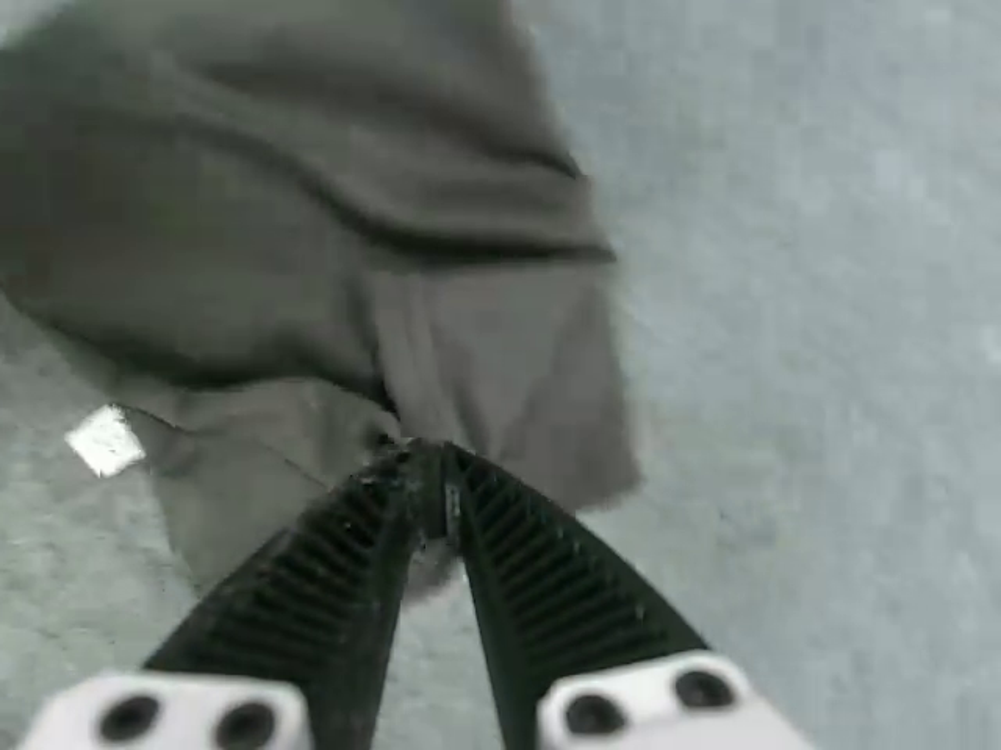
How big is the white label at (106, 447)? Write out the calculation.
Physical span: about 1.9 cm
Opposite edges: (88, 417), (120, 471)
Span in the image = sqrt((120 - 88)^2 + (471 - 417)^2) = 63 px
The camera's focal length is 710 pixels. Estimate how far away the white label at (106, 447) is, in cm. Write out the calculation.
Distance = focal length * physical span / span in the image = 710 * 1.9 / 63 = 21.4 cm
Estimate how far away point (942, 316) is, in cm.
25.6
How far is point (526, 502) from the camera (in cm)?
11.3
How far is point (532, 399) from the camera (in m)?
0.227
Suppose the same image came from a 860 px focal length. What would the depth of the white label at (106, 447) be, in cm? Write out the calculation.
Distance = focal length * physical span / span in the image = 860 * 1.9 / 63 = 25.9 cm
